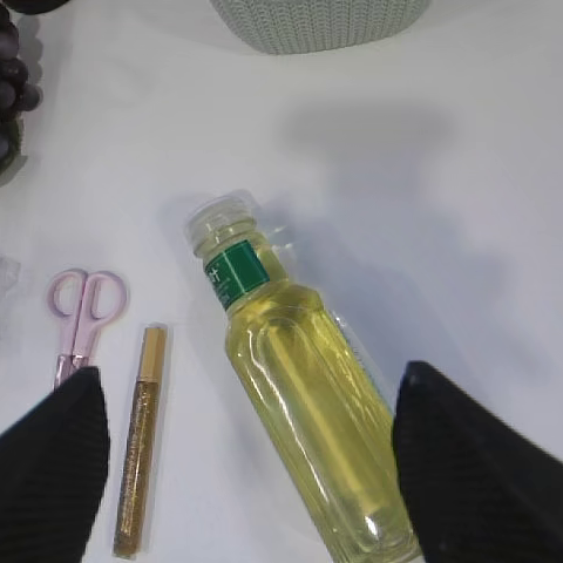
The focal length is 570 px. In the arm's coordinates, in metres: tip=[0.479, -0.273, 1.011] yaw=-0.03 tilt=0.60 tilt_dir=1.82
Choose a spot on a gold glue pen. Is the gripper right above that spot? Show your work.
Gold glue pen: pixel (137, 462)
Going straight down, the gripper lands at: (306, 359)
Gap right in the image ≈ -0.102 m
Gap up in the image ≈ -0.059 m
Image right, in the arm's axes = (cos(yaw), sin(yaw)) = (cos(-0.03), sin(-0.03)) = (1.000, -0.030)
Image up, in the arm's axes = (-sin(yaw), cos(yaw)) = (0.030, 1.000)
Move = gap right × image right + gap up × image up = -0.102 × (1.000, -0.030) + (-0.059) × (0.030, 1.000) = (-0.104, -0.056) m
New position = tip + move = (0.479, -0.273) + (-0.104, -0.056) = (0.375, -0.329) m
Distance to move = √((-0.104)² + (-0.056)²) = 0.118 m
Lined up (within 0.02 m)? 0.118 ≥ 0.02, so no
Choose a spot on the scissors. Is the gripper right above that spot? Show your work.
Scissors: pixel (80, 325)
Going straight down, the gripper lands at: (306, 359)
Gap right in the image ≈ -0.146 m
Gap up in the image ≈ 0.021 m
Image right, in the arm's axes = (cos(yaw), sin(yaw)) = (cos(-0.03), sin(-0.03)) = (1.000, -0.030)
Image up, in the arm's axes = (-sin(yaw), cos(yaw)) = (0.030, 1.000)
Move = gap right × image right + gap up × image up = -0.146 × (1.000, -0.030) + 0.021 × (0.030, 1.000) = (-0.145, 0.025) m
New position = tip + move = (0.479, -0.273) + (-0.145, 0.025) = (0.334, -0.248) m
Distance to move = √((-0.145)² + 0.025²) = 0.147 m
Lined up (within 0.02 m)? 0.147 ≥ 0.02, so no
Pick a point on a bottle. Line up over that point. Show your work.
Bottle: pixel (323, 411)
Going straight down, the gripper lands at: (306, 359)
Gap right in the image ≈ 0.008 m
Gap up in the image ≈ -0.025 m
Image right, in the arm's axes = (cos(yaw), sin(yaw)) = (cos(-0.03), sin(-0.03)) = (1.000, -0.030)
Image up, in the arm's axes = (-sin(yaw), cos(yaw)) = (0.030, 1.000)
Move = gap right × image right + gap up × image up = 0.008 × (1.000, -0.030) + (-0.025) × (0.030, 1.000) = (0.007, -0.025) m
New position = tip + move = (0.479, -0.273) + (0.007, -0.025) = (0.486, -0.298) m
Distance to move = √(0.007² + (-0.025)²) = 0.026 m
Already lined up (within 0.02 m)? 0.026 ≥ 0.02, so no
